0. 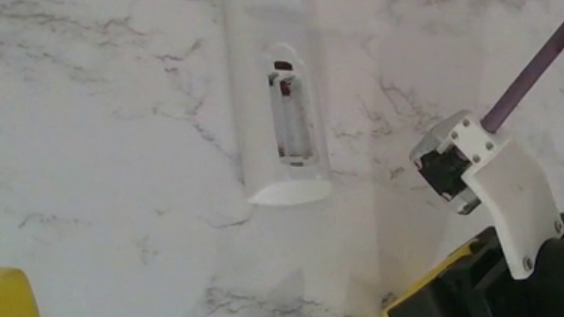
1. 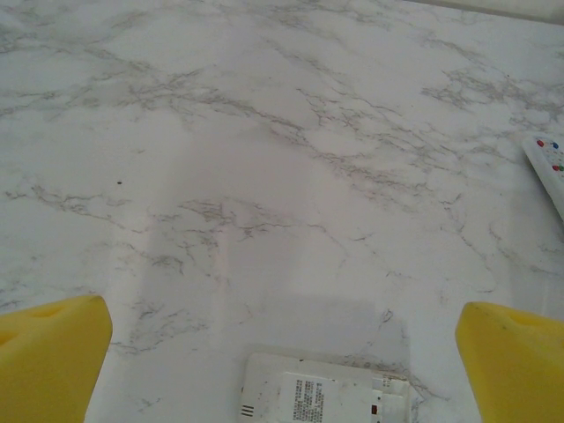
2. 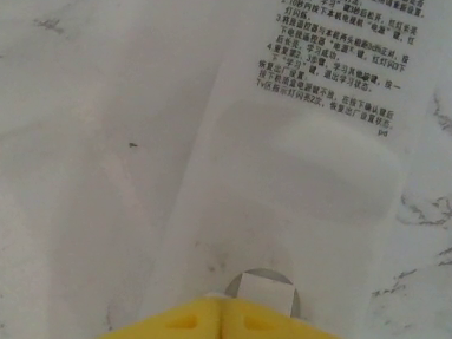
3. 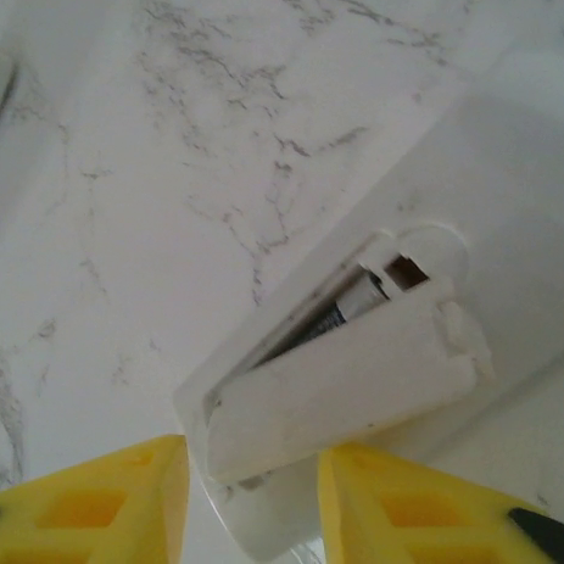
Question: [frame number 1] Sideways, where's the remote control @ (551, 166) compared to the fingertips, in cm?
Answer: Close to 28.4cm right.

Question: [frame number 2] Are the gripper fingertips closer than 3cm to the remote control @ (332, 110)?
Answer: no

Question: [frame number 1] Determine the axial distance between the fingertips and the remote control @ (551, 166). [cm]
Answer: 27.9cm more.

